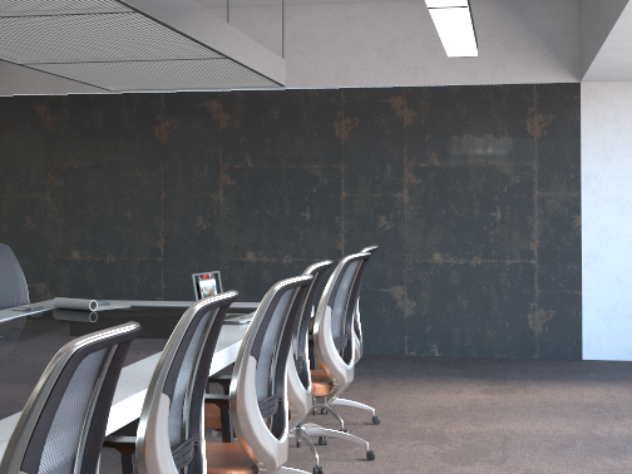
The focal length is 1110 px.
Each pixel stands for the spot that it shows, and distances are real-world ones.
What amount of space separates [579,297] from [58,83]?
18.0 feet

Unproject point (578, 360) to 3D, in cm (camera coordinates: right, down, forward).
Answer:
(238, 112, 1024)

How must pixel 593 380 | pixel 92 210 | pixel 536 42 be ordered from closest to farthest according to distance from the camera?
1. pixel 593 380
2. pixel 536 42
3. pixel 92 210

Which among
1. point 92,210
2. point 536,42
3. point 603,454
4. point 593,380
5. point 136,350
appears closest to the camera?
point 136,350

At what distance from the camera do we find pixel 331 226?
10.7 metres

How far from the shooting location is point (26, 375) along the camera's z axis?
4444 mm

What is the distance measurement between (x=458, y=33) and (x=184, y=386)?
370 centimetres

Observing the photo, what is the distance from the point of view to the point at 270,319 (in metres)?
4.03

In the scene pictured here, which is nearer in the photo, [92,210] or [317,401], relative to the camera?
[317,401]

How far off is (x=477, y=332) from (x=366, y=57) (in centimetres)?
280

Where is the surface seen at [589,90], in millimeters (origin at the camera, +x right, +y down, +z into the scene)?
(2510, -1342, 10213)

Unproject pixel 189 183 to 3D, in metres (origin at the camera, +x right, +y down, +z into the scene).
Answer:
(-1.24, -0.53, 10.89)

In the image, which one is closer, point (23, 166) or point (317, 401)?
point (317, 401)

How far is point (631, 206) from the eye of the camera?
10187mm

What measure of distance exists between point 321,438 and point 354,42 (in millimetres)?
4971

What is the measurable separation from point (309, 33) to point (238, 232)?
205cm

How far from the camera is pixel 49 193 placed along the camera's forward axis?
1113cm

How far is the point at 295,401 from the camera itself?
518cm

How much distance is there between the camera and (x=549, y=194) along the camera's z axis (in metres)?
10.3

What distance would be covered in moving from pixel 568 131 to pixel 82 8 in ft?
20.7

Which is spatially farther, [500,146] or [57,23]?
[500,146]

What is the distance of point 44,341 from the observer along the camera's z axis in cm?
554

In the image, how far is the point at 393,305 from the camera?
10.6 m
